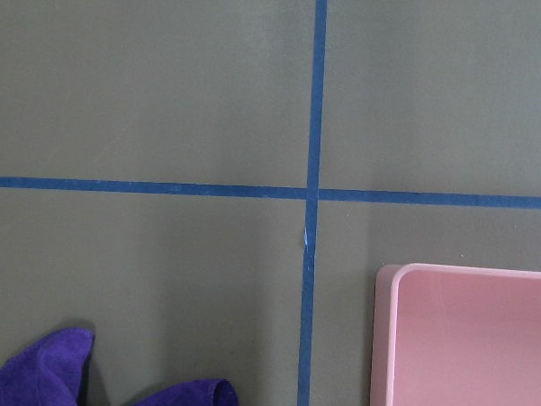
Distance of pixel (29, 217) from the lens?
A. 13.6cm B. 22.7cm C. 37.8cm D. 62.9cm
C
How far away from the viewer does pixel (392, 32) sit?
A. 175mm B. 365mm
B
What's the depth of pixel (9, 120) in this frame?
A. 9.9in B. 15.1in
B
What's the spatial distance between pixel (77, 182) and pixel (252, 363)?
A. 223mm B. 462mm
A
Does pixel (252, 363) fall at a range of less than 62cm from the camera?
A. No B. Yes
B
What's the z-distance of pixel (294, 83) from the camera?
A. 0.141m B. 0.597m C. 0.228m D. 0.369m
D
